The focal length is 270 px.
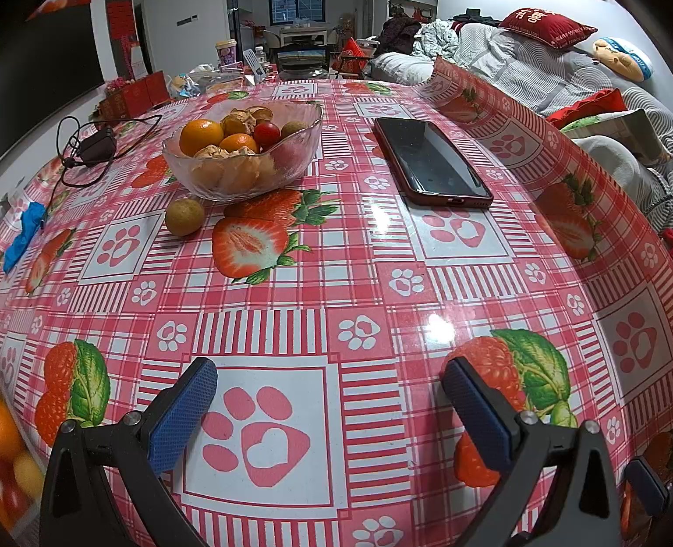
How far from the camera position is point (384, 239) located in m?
0.159

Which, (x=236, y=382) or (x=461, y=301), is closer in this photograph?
(x=236, y=382)

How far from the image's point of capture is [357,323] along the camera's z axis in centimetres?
12.5

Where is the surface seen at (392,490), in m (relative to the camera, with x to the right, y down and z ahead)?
(0.023, 0.084, 0.079)

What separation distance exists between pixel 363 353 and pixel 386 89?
18.31 inches

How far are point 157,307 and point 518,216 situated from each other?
0.265 m

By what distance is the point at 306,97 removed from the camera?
0.349m

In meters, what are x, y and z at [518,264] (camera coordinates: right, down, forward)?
(0.121, -0.007, 0.150)

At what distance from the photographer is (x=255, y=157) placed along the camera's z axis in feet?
0.481

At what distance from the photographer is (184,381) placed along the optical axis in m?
0.081

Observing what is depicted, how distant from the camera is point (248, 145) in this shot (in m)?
0.177

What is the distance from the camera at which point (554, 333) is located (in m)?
0.118

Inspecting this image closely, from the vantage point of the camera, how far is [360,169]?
0.209m

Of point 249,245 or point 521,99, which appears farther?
point 521,99

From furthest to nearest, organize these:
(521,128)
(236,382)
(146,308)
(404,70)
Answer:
(404,70), (521,128), (146,308), (236,382)

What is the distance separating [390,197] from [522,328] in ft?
0.411

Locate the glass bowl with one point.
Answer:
(244, 172)

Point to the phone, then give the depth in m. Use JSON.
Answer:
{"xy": [430, 159], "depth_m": 0.209}

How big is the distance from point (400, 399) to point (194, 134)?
0.221m

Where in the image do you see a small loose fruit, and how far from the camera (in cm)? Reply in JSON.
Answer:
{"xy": [185, 216], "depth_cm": 14.8}
